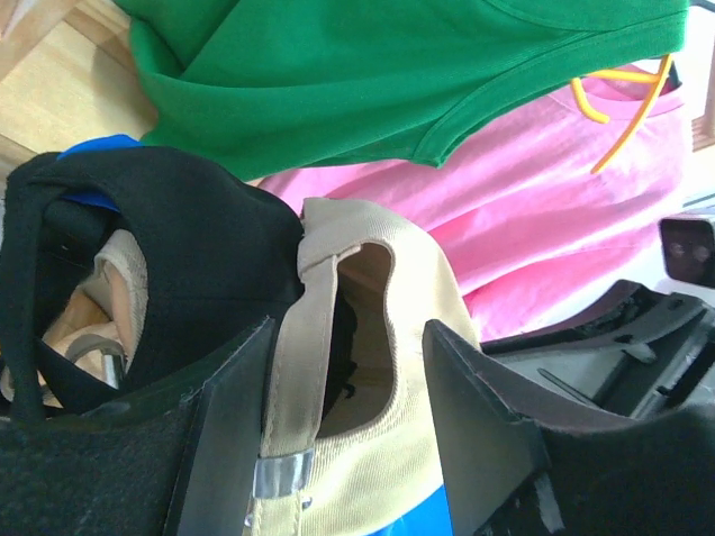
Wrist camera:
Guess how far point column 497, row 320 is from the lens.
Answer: approx. 45.1 cm
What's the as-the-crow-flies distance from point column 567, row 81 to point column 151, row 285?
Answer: approx. 30.9 cm
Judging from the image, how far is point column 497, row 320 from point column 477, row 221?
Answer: approx. 10.8 cm
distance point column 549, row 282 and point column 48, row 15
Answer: approx. 47.9 cm
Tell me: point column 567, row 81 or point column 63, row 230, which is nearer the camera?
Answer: point column 63, row 230
